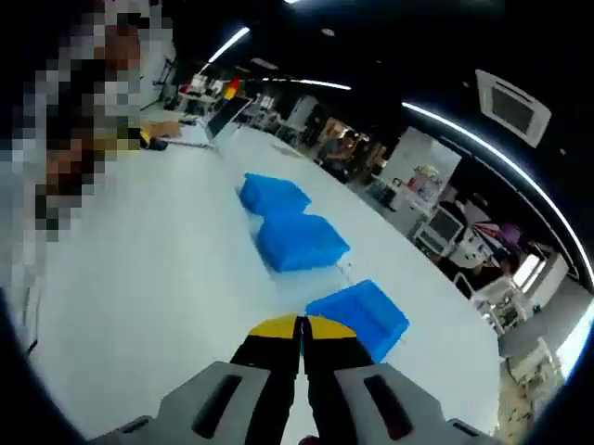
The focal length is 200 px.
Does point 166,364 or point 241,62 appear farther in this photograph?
point 241,62

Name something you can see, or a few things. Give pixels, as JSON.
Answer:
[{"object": "bins", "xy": [297, 244]}]

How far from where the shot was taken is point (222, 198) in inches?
18.58

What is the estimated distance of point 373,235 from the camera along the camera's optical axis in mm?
715

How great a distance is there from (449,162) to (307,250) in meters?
3.99

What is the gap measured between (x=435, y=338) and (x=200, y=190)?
704 mm

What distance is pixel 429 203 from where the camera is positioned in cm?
312.1

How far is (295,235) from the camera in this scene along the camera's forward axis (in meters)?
0.45

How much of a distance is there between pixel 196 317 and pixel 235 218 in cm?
25.9

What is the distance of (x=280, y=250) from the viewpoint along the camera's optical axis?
0.34m

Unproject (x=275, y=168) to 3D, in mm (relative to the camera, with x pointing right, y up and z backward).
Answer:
(-122, 266, -906)

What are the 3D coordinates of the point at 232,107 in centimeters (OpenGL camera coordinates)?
(-33.4, 57.3, -79.9)

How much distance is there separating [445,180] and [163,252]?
13.278ft

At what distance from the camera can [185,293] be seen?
8.92 inches

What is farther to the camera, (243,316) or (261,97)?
(261,97)

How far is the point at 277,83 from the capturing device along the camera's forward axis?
15.366 feet

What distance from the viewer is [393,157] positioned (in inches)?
166.01

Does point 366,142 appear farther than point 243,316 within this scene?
Yes
